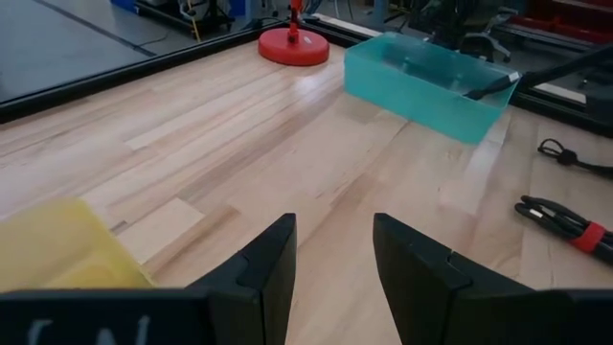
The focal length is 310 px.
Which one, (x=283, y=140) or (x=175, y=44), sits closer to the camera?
(x=283, y=140)

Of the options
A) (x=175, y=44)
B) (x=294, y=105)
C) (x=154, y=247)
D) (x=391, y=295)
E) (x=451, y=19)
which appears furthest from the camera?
(x=175, y=44)

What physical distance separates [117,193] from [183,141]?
104 mm

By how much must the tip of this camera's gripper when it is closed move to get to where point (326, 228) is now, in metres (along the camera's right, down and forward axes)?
(0.007, 0.035, 0.203)

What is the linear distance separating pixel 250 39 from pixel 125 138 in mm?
400

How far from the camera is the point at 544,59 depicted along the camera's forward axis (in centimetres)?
340.5

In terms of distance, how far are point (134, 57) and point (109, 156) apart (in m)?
2.548

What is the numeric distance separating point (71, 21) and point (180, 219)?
3572 millimetres

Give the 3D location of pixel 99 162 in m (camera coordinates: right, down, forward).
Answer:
(-0.236, -0.014, 0.345)

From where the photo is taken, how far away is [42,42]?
2439 millimetres

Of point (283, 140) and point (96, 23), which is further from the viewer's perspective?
point (96, 23)

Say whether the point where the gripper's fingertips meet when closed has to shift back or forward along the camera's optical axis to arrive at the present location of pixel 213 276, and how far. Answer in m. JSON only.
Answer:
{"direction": "back", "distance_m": 0.045}

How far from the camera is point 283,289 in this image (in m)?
0.080

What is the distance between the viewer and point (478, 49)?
0.611m

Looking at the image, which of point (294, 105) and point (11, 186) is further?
point (294, 105)

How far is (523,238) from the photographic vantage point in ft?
1.090

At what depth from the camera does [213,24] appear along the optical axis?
295.6cm

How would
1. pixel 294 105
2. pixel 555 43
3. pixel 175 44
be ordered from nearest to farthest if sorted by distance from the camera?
pixel 294 105, pixel 175 44, pixel 555 43

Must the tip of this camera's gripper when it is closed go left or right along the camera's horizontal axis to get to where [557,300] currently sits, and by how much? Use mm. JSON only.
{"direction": "right", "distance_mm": 20}

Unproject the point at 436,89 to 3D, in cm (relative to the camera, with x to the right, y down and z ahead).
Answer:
(18.3, -12.3, 44.4)

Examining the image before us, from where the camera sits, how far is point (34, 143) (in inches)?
14.00

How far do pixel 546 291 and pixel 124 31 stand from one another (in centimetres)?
353.1

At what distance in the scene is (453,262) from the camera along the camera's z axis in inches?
2.73

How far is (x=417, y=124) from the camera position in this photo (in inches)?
19.15

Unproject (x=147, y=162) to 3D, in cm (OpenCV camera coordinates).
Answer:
(-18.6, -1.4, 35.4)

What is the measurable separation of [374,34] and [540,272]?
642 millimetres

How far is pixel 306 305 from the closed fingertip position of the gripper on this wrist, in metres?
0.166
